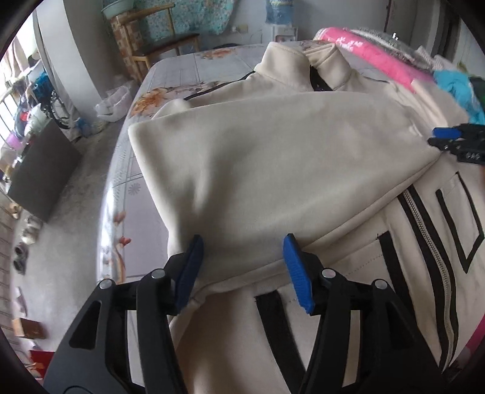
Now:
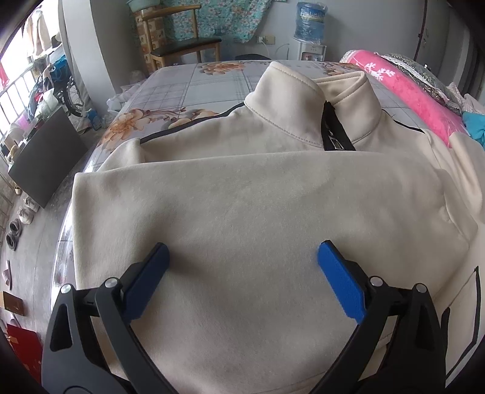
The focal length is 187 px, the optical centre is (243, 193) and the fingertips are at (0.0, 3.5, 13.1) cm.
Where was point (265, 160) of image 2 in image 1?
[282, 98]
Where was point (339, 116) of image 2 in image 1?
[320, 74]
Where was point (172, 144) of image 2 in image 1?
[210, 99]
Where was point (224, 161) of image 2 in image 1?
[256, 100]
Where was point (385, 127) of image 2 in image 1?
[355, 80]
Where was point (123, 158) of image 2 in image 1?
[174, 109]
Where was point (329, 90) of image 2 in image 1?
[310, 59]
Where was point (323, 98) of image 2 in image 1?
[309, 63]
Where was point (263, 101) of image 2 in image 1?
[269, 67]
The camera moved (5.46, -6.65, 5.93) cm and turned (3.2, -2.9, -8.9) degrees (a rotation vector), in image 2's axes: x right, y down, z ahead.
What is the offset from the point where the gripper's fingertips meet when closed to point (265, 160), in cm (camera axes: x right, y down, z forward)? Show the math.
In image 1: (282, 98)
Lens distortion: too large to triangulate
Estimated depth ≈ 13.8 cm
Right of the camera = (x − centre x) × depth / focal length = (265 − 243) × 13.8 / 187 = 1.6 cm
Down from the camera = (y − centre y) × depth / focal length = (160 − 193) × 13.8 / 187 = -2.4 cm
Offset = (right, down, depth) − fingertips = (1.6, -2.4, 13.8) − (0.0, 3.5, 13.1) = (1.6, -5.9, 0.7) cm
Is that point where the fingertips would close? no
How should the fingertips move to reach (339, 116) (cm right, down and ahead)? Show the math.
In image 1: (320, 74)
Lens distortion: too large to triangulate
Estimated depth ≈ 17.8 cm
Right of the camera ≈ 10.7 cm
Down from the camera ≈ -8.7 cm
Offset = (right, down, depth) − fingertips = (10.7, -8.7, 17.8) − (0.0, 3.5, 13.1) = (10.7, -12.2, 4.7) cm
Is that point where the fingertips would close? no
